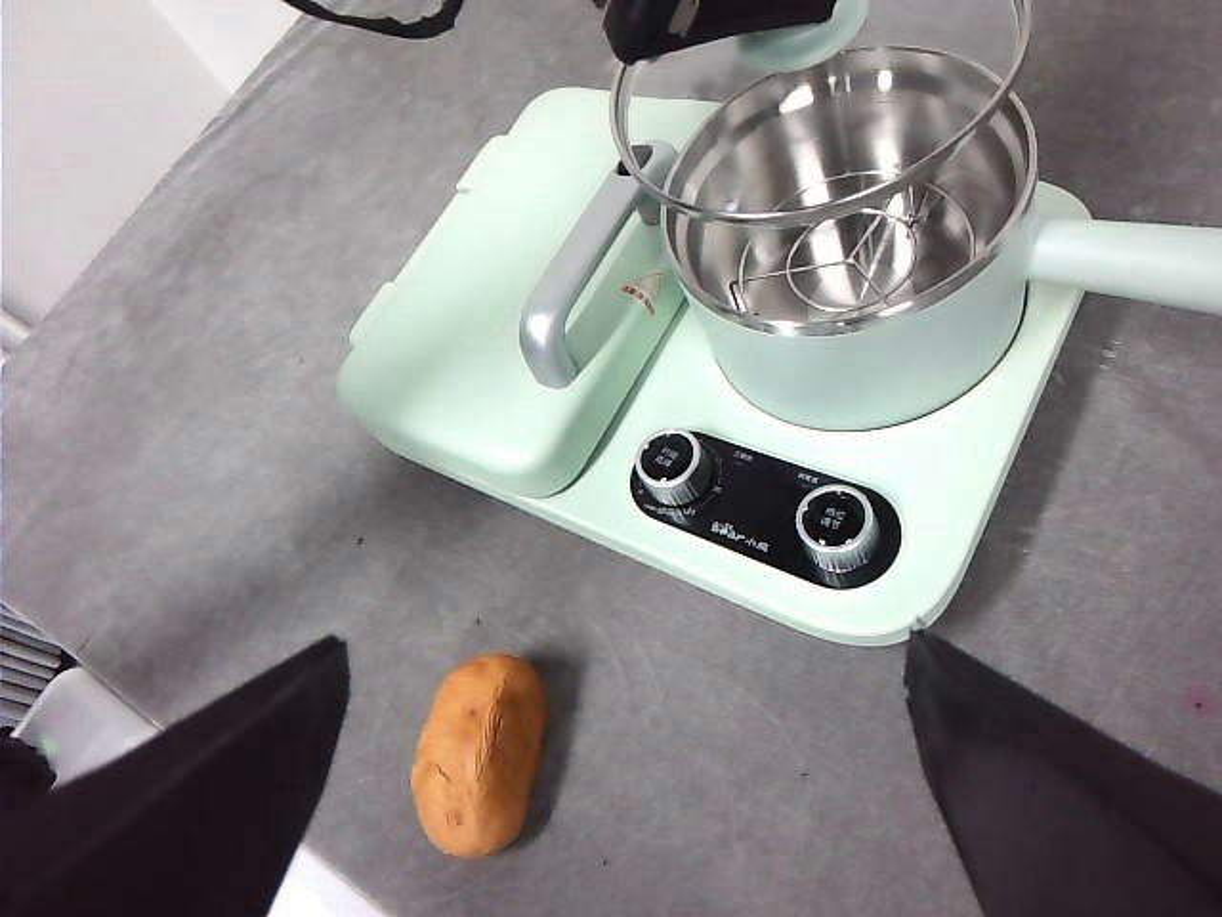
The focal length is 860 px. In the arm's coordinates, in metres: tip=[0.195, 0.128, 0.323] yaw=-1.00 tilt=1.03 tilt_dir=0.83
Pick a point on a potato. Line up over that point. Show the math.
Potato: at (482, 755)
Spot straight below the gripper: below the image
Error right in the image ~ -0.169 m
Error up in the image ~ 0.066 m
Image right, in the arm's axes = (cos(yaw), sin(yaw)) = (cos(-1.00), sin(-1.00)) = (0.540, -0.841)
Image up, in the arm's axes = (-sin(yaw), cos(yaw)) = (0.841, 0.540)
Move = error right * image right + error up * image up = -0.169 * (0.540, -0.841) + 0.066 * (0.841, 0.540) = (-0.036, 0.178) m
Target = tip + move = (0.195, 0.128) + (-0.036, 0.178) = (0.159, 0.306) m
Distance to move = sqrt((-0.036)**2 + 0.178**2) = 0.182 m
Lined up to begin with (within 0.02 m)? 0.182 >= 0.02, so no
